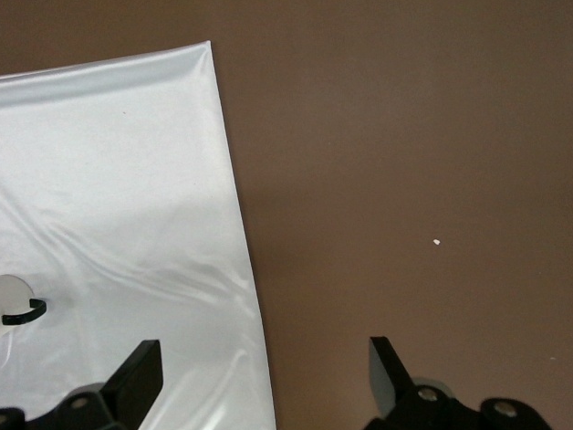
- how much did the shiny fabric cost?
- can't tell from the photo
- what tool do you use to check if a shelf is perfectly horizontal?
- a spirit level
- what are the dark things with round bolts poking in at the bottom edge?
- they look like the gripper's own fingers.
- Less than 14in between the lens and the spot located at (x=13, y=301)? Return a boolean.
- false
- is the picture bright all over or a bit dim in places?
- a bit dim in places, especially the top
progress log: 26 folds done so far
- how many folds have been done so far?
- 26 folds have been done so far.
